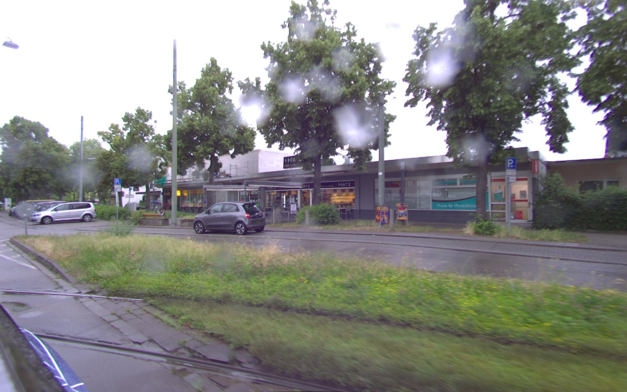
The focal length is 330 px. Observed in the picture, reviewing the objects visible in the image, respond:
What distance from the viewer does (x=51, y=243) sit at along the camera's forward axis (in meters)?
9.39

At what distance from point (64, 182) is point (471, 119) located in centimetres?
6174

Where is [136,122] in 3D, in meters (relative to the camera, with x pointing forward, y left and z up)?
(34.45, 18.23, 7.48)

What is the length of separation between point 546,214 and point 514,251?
25.6 feet

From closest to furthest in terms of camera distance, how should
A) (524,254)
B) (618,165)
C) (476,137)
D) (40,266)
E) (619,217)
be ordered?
(40,266)
(524,254)
(476,137)
(619,217)
(618,165)

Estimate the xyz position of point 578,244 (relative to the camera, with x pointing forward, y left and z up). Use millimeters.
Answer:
(10359, -8585, -1539)

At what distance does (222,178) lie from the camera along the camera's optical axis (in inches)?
1344

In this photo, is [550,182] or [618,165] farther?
[618,165]

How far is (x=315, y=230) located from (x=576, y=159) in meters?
14.7

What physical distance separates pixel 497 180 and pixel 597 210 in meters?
4.51

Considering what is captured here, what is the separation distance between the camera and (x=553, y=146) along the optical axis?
13.5 metres

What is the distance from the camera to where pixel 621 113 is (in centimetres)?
1076

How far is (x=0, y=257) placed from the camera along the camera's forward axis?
8.84 m

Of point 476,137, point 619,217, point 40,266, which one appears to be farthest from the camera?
point 619,217

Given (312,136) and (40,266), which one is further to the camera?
(312,136)

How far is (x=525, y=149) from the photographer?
15669mm

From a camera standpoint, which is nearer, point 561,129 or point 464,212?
point 561,129

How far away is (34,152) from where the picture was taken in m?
44.0

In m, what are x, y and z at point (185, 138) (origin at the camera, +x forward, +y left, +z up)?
(24.74, 9.37, 4.14)

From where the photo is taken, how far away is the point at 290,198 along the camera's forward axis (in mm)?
33487

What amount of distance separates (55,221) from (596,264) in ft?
106

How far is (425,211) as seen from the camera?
20454 mm

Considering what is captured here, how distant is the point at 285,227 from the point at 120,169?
24157 millimetres
